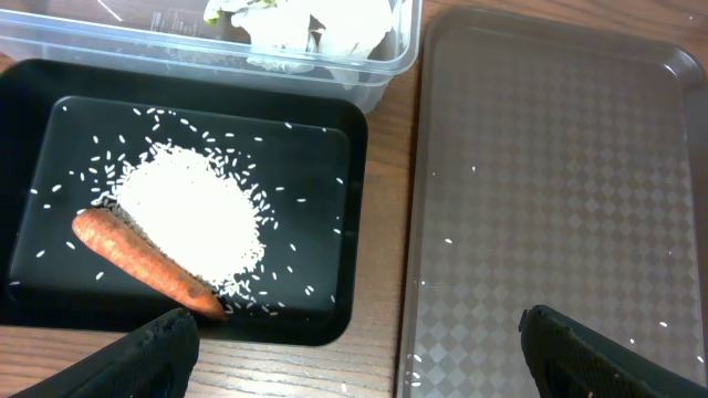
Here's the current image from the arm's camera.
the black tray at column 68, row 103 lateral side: Left.
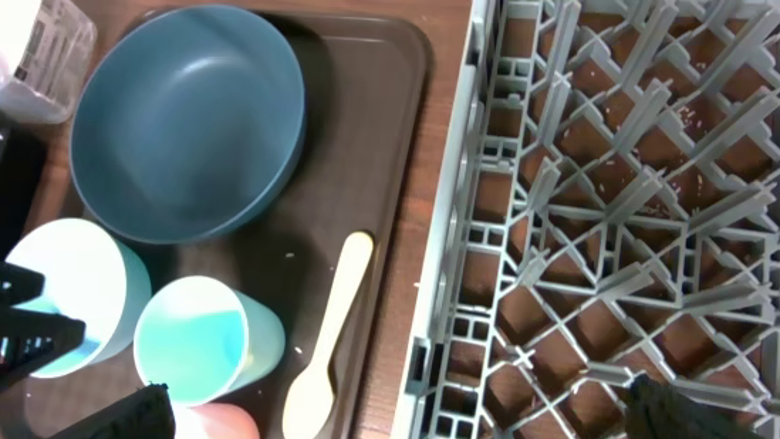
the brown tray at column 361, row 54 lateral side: Left.
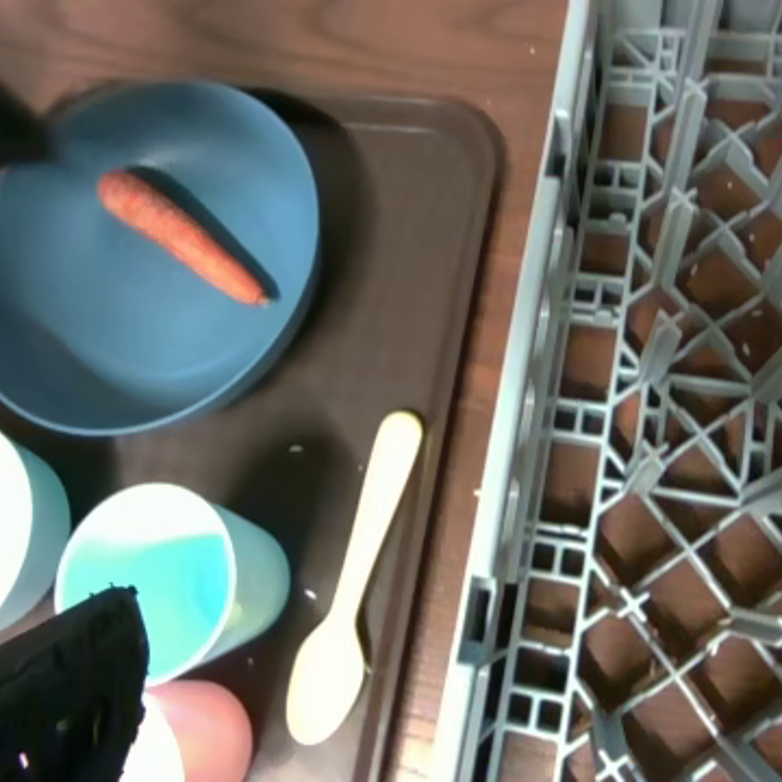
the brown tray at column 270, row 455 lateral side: Left.
